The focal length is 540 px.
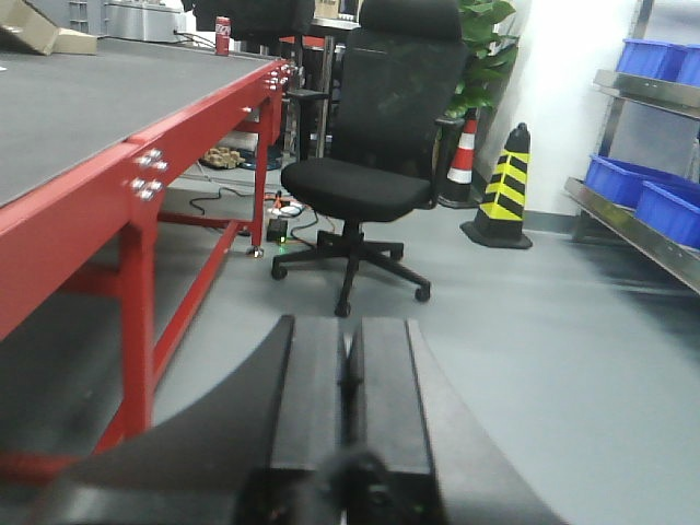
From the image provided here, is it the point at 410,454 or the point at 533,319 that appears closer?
the point at 410,454

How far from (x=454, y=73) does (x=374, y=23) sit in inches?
14.35

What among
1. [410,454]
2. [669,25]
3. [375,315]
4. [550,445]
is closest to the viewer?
[410,454]

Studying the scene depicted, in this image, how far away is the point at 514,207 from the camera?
103.88 inches

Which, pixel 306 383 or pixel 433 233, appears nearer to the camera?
pixel 306 383

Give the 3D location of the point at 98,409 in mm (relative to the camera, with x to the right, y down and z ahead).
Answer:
(-585, 421, 1326)

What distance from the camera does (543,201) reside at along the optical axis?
2844mm

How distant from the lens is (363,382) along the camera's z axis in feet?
0.31

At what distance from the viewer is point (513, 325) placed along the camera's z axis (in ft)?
6.45

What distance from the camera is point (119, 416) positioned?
3.711 ft

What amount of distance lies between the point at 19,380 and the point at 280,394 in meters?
1.56

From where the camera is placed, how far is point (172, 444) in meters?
0.07

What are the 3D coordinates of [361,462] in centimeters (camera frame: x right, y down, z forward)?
(0.3, 3.2, 7.7)

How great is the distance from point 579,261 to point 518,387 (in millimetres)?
1203

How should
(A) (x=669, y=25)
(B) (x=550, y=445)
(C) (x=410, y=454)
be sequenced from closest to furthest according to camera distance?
1. (C) (x=410, y=454)
2. (B) (x=550, y=445)
3. (A) (x=669, y=25)

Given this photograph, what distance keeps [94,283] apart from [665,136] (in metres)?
2.74

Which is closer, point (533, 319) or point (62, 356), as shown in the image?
point (62, 356)

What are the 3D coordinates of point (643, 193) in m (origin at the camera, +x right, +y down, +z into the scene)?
(1.232, -0.179, 2.195)

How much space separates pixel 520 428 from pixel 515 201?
141.2 centimetres

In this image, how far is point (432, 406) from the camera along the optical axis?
8.9 cm

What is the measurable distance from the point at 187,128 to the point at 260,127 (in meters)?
1.11

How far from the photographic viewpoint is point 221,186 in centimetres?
297.5

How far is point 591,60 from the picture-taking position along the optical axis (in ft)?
8.50
